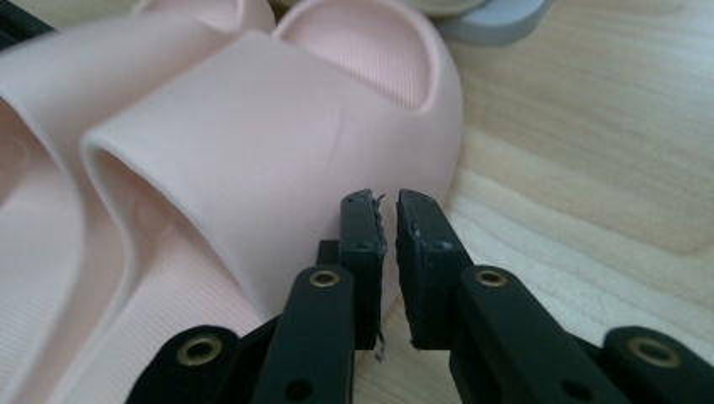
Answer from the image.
What's the camera's distance to the spot at pixel (x=214, y=362) (metres)? A rough figure will do. Format: JSON
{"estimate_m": 0.05}

The spot at pixel (x=330, y=167) — depth (metres)? A rough figure will do. Format: JSON
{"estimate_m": 0.10}

Which object, the spot at pixel (x=175, y=345) or the spot at pixel (x=344, y=46), has more distance to the camera? Format: JSON
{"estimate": "spot at pixel (x=344, y=46)"}

Depth of the spot at pixel (x=526, y=376) from the viewer (metres)? A rough figure will do. Format: JSON
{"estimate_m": 0.05}

Say the depth of the spot at pixel (x=450, y=261). (in metres) A rough figure will do. Format: JSON
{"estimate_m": 0.07}

How far into the scene is the spot at pixel (x=452, y=283), counting from the camera (metres)? A rough figure will do. Format: JSON
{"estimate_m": 0.08}

The spot at pixel (x=175, y=345) and the spot at pixel (x=452, y=283): distance (metres)? A rough figure will do. Format: JSON
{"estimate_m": 0.05}

